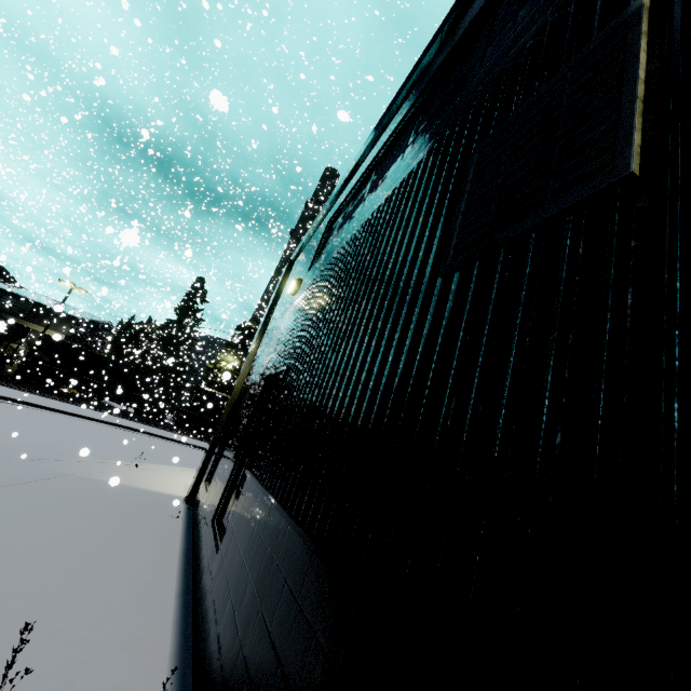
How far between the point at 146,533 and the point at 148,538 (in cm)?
20

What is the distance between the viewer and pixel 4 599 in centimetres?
338

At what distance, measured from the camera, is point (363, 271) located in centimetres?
366

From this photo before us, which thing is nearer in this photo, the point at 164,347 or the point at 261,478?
the point at 261,478

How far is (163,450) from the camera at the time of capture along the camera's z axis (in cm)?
1950

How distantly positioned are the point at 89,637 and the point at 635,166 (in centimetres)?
522

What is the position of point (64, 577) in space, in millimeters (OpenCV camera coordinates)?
(-3310, 2726, 4066)

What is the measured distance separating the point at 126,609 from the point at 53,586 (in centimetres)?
84

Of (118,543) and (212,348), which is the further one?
(212,348)

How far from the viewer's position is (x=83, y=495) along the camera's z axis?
7047 millimetres

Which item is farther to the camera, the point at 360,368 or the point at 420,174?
the point at 420,174

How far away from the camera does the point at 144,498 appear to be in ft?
27.0

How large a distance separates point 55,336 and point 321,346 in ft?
23.3

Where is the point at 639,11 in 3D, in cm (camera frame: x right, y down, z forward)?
(121, -138, 143)

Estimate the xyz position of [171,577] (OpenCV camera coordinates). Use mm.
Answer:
(-2486, 3302, 4926)

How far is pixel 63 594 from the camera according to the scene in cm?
375

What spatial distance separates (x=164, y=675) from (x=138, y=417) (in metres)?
34.5

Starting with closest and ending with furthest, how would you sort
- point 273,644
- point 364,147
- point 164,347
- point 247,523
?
point 273,644, point 247,523, point 364,147, point 164,347

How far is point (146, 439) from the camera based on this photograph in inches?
853

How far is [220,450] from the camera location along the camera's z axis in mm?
9031

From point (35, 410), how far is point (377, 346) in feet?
75.4

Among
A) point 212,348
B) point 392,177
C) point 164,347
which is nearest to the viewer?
point 392,177

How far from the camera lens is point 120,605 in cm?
389
